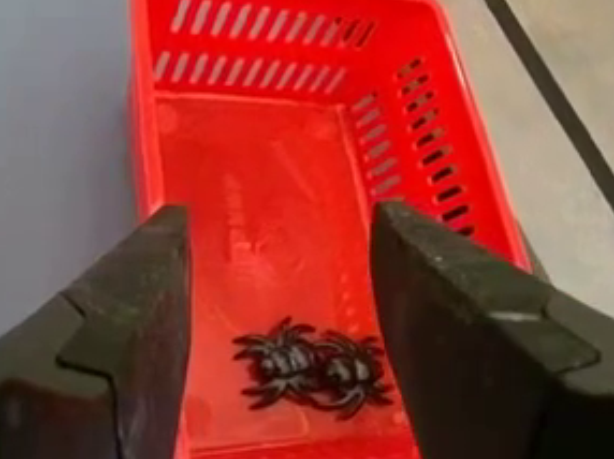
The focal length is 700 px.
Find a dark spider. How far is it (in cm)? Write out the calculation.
Position in the image: (282, 354)
Endpoints: (275, 327), (277, 400)
Span in the image = sqrt((277 - 275)^2 + (400 - 327)^2) = 73 px
Physical span: about 2.2 cm
Depth = focal length * physical span / span in the image = 700 * 2.2 / 73 = 21.1 cm
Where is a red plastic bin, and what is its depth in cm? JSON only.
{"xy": [305, 116], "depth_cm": 27.2}
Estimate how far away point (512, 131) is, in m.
1.507
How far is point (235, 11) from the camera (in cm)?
23.2
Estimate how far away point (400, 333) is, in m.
0.091
